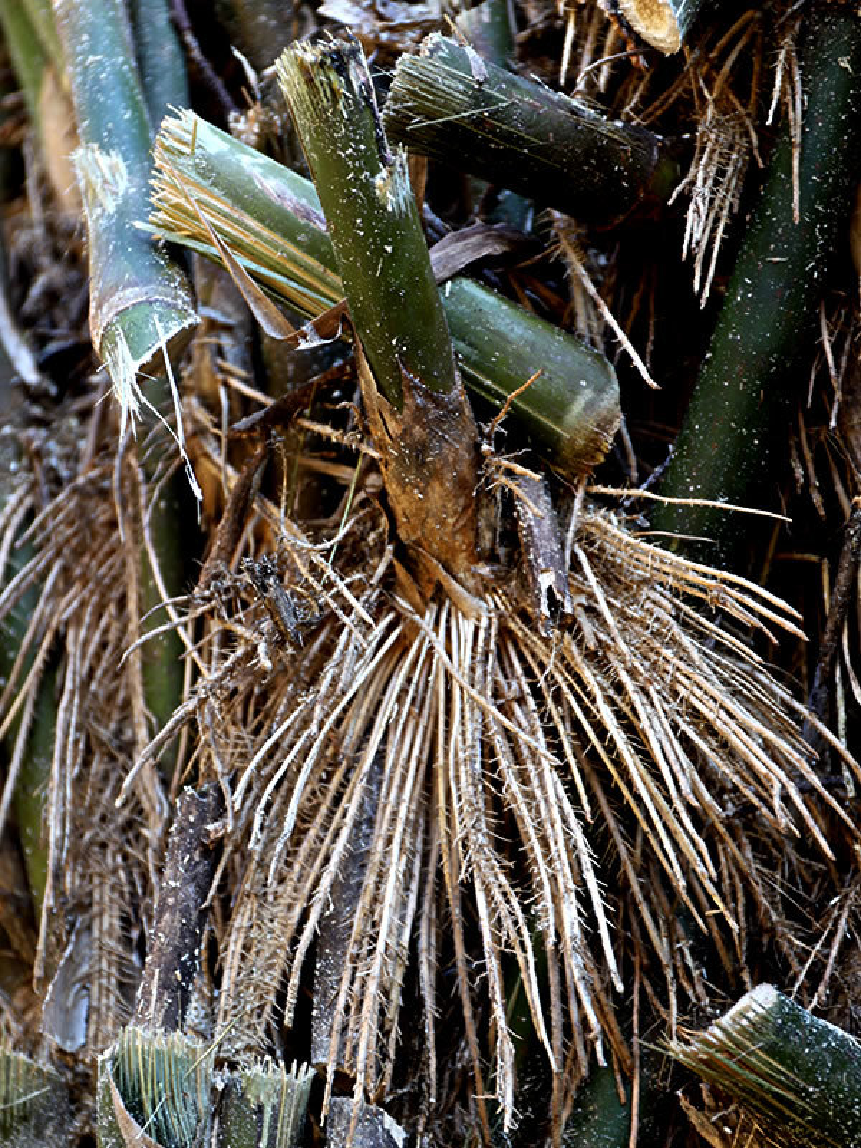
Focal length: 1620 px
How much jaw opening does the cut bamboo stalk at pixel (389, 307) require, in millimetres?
41 millimetres

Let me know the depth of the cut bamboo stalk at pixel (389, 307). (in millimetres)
753 millimetres

